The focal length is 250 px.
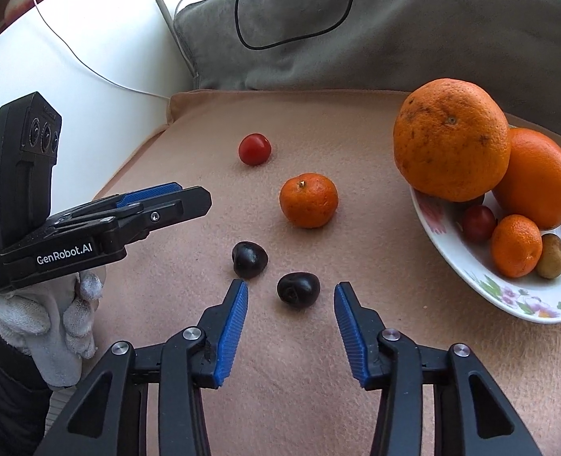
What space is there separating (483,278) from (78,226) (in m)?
0.199

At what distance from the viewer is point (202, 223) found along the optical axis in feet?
0.706

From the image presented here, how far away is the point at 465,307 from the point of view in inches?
4.18

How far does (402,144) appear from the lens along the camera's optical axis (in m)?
0.115

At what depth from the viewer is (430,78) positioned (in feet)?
0.616

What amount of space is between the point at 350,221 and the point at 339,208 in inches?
0.61

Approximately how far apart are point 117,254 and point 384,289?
5.55 inches

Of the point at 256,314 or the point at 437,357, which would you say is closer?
the point at 437,357

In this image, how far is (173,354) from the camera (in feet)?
0.209

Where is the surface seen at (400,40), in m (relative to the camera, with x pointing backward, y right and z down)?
(-0.169, 0.117, -0.185)

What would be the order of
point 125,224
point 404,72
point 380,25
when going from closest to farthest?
point 125,224, point 380,25, point 404,72

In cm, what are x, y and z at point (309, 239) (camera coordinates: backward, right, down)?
(-17.0, 2.0, 0.8)

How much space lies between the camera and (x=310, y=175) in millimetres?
166

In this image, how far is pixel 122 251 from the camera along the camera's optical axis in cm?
9.4

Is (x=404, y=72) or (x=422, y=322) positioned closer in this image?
(x=422, y=322)

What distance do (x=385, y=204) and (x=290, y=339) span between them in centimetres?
11.3

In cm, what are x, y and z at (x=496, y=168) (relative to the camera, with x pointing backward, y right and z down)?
(-8.3, 10.5, -2.9)

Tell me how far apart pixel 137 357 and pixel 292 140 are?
9.31 inches

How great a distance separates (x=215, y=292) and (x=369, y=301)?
0.334ft

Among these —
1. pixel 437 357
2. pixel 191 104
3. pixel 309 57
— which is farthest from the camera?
pixel 191 104

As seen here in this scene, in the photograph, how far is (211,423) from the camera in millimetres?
106

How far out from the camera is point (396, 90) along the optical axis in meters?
0.225

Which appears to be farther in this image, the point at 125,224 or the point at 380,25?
the point at 380,25
